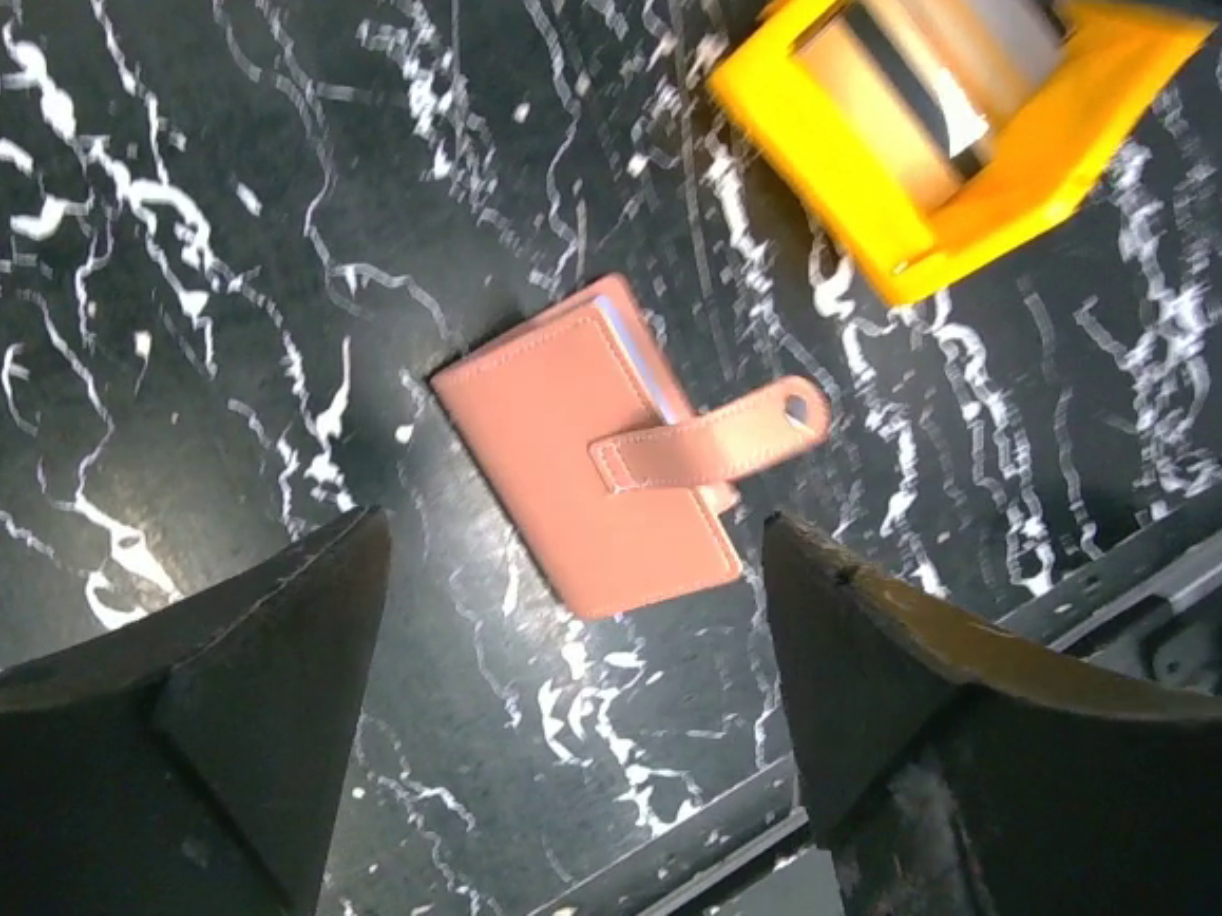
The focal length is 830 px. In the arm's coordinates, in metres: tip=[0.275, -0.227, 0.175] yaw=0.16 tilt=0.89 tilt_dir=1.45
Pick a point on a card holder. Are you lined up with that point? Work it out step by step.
Card holder: at (570, 410)
Going straight down, the gripper lands at: (432, 461)
Offset right in the picture ≈ 0.036 m
Offset up in the picture ≈ 0.020 m
Picture right, in the arm's axes = (cos(yaw), sin(yaw)) = (cos(0.16), sin(0.16)) = (0.987, 0.159)
Picture up, in the arm's axes = (-sin(yaw), cos(yaw)) = (-0.159, 0.987)
Move = offset right × picture right + offset up × picture up = 0.036 × (0.987, 0.159) + 0.020 × (-0.159, 0.987) = (0.032, 0.025) m
Target = tip + move = (0.275, -0.227) + (0.032, 0.025) = (0.307, -0.202) m
Distance to move = √(0.032² + 0.025²) = 0.041 m
Lined up (within 0.02 m)? 0.041 ≥ 0.02, so no
